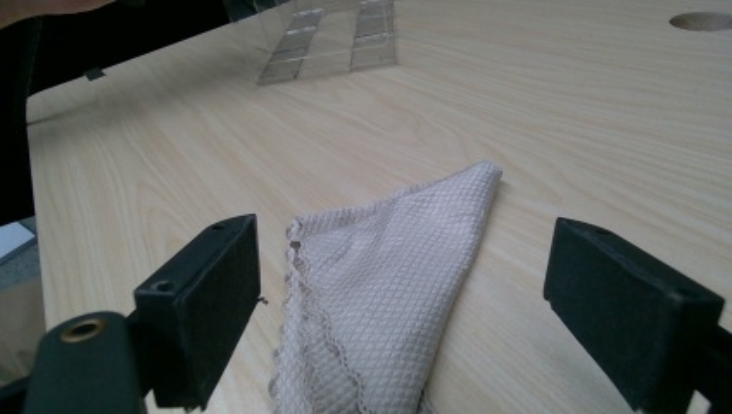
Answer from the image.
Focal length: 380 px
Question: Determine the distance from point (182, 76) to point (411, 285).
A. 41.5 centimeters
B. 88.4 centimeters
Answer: A.

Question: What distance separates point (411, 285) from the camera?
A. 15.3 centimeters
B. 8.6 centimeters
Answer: A.

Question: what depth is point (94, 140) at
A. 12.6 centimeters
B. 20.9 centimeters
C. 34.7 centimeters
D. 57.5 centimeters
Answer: C.

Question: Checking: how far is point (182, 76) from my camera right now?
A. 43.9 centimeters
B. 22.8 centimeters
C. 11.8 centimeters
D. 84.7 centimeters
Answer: A.

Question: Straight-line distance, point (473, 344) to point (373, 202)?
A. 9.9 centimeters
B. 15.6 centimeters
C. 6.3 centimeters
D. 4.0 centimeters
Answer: A.

